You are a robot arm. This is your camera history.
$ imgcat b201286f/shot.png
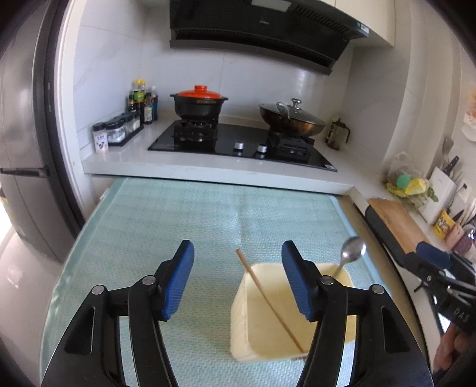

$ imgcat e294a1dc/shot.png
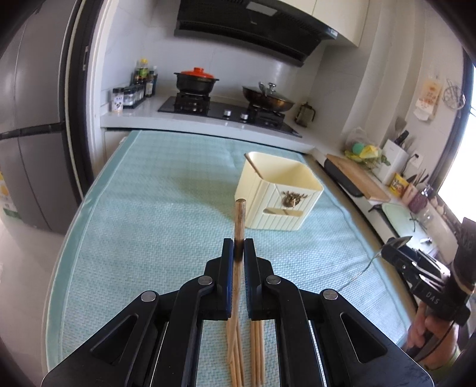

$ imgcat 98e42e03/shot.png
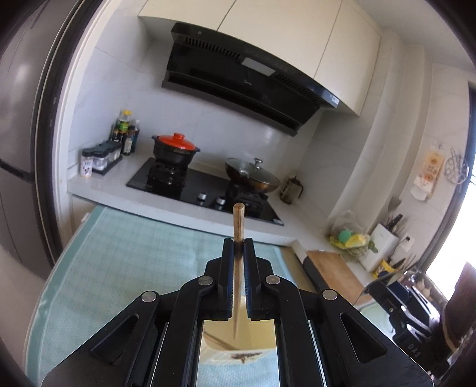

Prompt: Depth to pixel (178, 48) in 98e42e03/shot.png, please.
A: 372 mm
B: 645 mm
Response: B

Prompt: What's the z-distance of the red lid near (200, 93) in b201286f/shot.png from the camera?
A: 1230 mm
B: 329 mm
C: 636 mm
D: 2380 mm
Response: C

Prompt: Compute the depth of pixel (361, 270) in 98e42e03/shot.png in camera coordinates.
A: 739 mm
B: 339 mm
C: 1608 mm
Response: A

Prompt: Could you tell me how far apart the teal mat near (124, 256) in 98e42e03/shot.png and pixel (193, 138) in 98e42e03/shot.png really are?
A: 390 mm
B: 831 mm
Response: B

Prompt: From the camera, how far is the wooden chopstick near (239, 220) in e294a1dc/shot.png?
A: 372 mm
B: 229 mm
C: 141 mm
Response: C

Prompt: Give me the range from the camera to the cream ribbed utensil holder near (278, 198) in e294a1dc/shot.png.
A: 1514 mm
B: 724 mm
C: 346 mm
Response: C

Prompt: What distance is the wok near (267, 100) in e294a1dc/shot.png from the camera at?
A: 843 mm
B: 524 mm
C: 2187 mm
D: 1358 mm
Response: A

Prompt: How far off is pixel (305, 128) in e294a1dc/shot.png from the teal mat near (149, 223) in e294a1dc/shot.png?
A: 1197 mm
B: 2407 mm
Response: A

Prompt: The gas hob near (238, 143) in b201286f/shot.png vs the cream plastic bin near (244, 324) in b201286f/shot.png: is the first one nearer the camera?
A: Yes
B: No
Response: B

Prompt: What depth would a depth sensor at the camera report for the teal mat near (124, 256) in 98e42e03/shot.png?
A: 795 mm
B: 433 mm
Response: B

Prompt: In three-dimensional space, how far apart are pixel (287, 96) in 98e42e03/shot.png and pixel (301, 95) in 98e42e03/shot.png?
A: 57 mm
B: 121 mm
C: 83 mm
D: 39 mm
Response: C

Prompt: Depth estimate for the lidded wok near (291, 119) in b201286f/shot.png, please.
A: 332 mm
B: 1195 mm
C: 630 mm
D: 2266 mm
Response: C

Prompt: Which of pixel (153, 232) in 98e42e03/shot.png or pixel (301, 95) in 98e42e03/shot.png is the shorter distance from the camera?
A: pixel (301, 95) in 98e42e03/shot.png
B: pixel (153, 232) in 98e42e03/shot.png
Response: B

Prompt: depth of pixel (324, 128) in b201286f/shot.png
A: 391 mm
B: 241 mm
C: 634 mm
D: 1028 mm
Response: D

